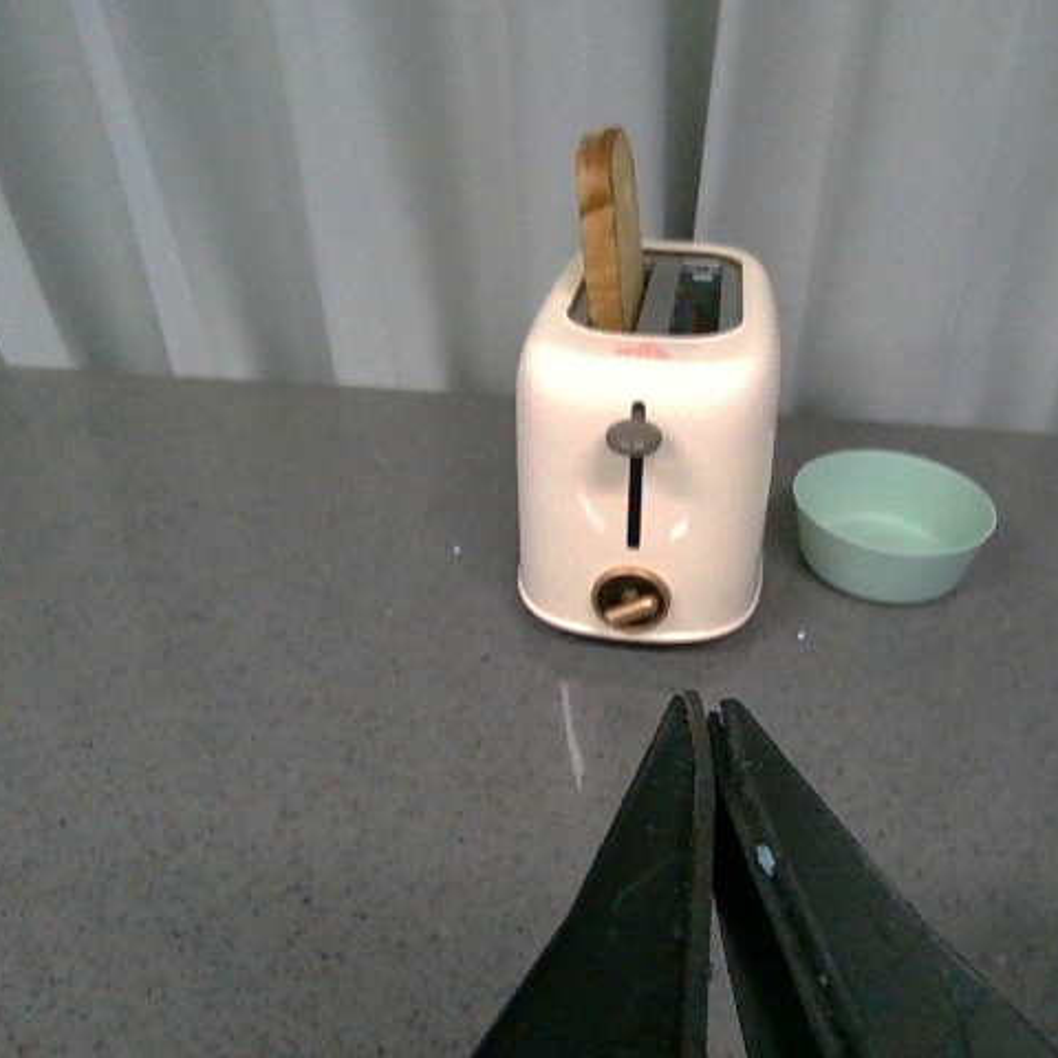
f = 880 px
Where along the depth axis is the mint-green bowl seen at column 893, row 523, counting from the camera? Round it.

around 23 inches

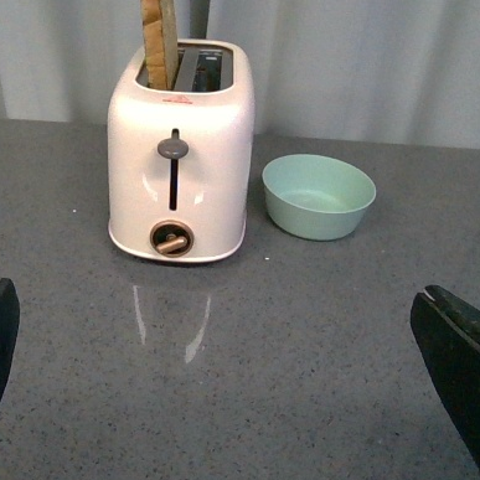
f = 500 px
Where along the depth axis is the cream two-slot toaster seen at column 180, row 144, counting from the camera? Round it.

around 15 inches

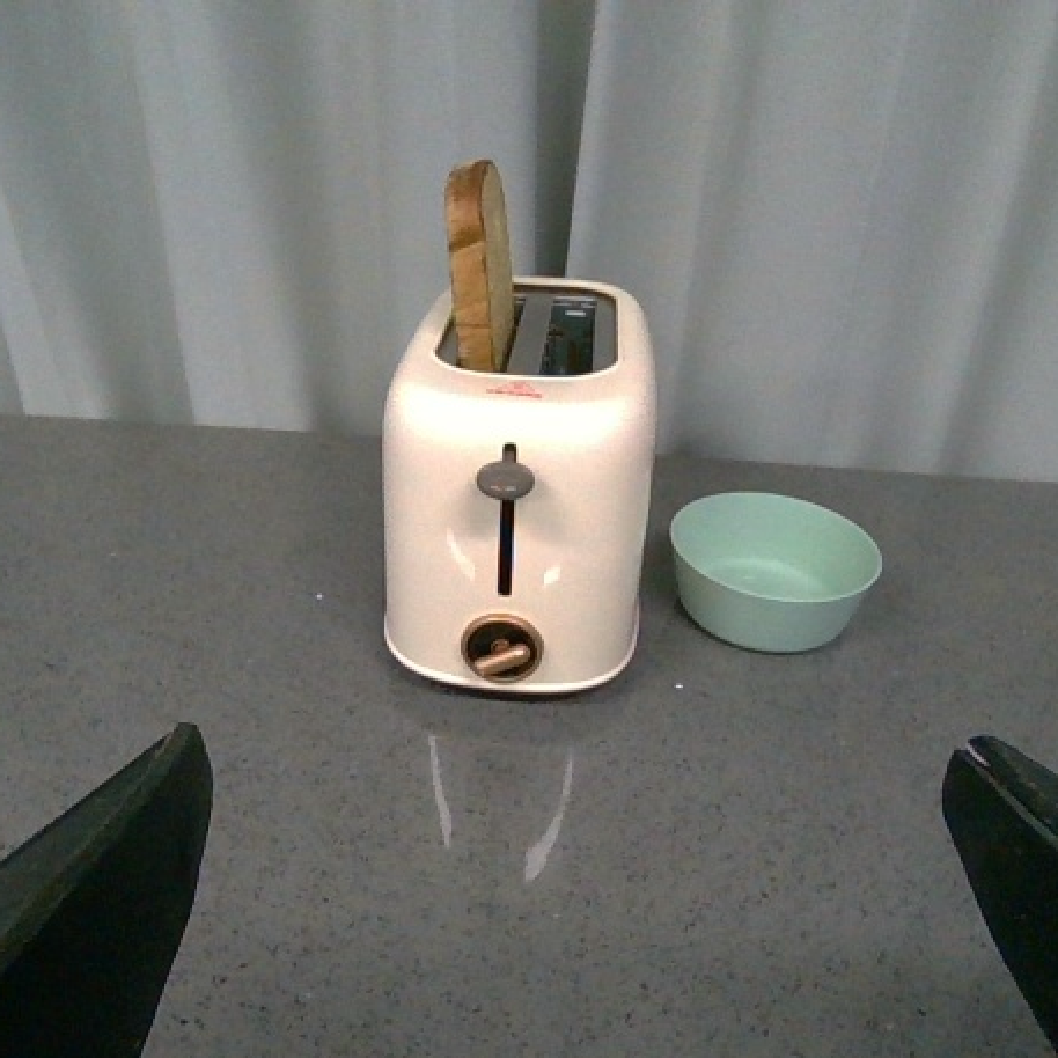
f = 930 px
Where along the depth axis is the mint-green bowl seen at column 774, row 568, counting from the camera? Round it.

around 23 inches

